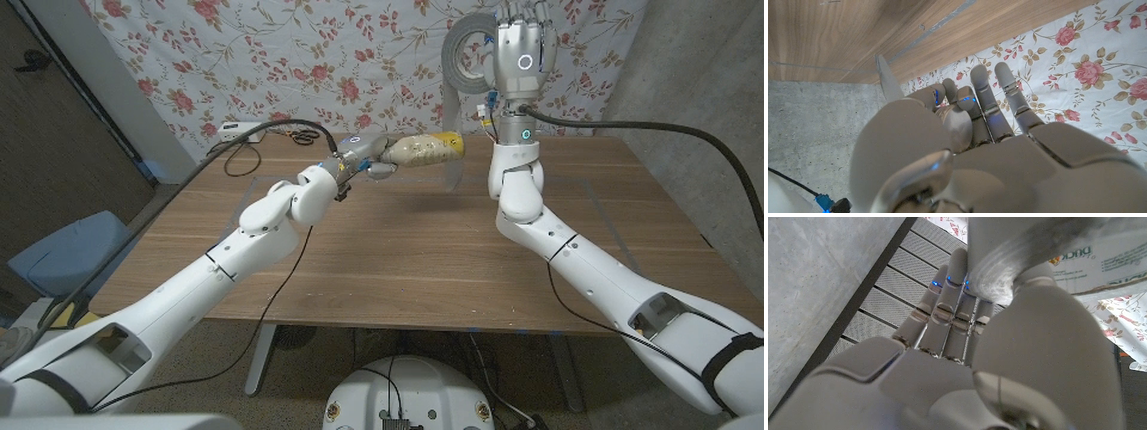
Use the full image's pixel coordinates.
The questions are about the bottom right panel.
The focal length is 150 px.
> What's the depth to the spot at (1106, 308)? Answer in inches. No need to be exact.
23 inches.
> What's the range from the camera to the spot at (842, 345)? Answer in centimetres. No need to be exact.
86 centimetres.
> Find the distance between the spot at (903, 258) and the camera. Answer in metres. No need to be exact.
1.08 metres.
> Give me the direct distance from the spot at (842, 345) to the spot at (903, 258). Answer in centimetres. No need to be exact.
65 centimetres.
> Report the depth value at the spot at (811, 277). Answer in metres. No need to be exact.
0.60 metres.
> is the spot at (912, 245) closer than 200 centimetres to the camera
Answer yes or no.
Yes.
